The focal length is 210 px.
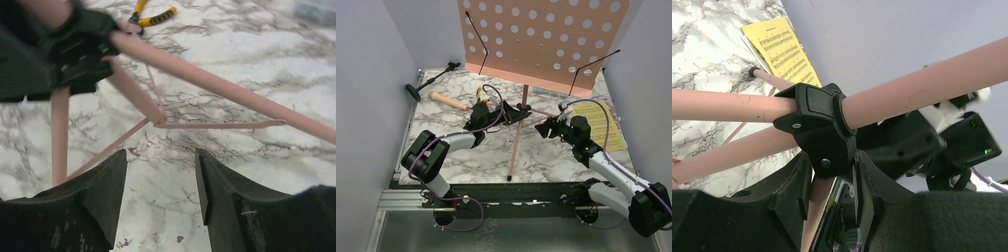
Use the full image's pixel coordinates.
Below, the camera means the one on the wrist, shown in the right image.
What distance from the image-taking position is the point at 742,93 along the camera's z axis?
35.8 cm

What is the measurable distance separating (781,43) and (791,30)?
95mm

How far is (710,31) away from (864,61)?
42.2 centimetres

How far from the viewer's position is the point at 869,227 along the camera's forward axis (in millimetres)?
73

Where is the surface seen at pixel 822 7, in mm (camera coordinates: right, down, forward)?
(-50, -349, 609)

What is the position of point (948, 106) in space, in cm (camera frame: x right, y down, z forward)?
(12.2, -2.2, 23.0)

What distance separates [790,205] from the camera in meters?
0.087

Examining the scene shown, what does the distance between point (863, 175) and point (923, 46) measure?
599mm

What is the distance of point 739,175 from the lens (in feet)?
0.995

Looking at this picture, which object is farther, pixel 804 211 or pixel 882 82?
pixel 882 82

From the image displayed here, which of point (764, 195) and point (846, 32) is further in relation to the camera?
point (846, 32)

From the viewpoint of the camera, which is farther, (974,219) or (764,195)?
(764,195)

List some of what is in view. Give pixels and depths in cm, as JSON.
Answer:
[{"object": "black collar", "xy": [821, 131], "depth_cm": 10.8}]

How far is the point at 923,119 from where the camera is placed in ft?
0.737

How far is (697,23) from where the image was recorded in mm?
319

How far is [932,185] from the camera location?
1.074 ft

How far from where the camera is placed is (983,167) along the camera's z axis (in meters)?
0.701

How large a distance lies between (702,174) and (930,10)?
0.631 meters
